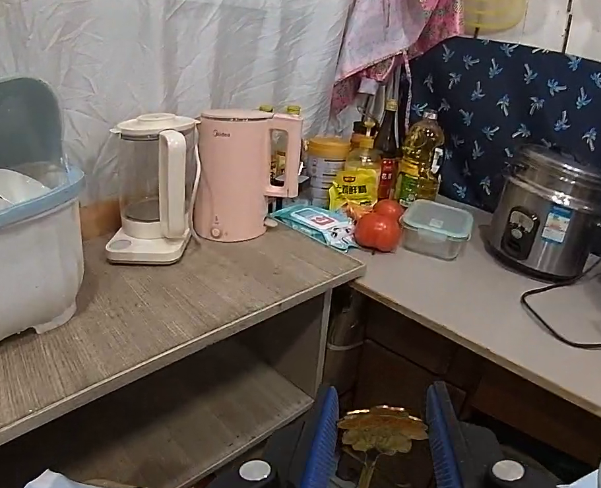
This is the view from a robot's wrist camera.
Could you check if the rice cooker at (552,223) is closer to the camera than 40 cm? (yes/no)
No.

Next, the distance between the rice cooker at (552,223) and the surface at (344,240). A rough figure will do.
About 43 cm, straight-line.

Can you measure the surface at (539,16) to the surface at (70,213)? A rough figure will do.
Around 124 cm, point to point.

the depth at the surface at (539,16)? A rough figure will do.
I'd say 91 cm.

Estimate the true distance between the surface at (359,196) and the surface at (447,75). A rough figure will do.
Looks like 53 cm.

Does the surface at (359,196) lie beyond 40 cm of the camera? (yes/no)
Yes.

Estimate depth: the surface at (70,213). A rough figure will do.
It's about 44 cm away.

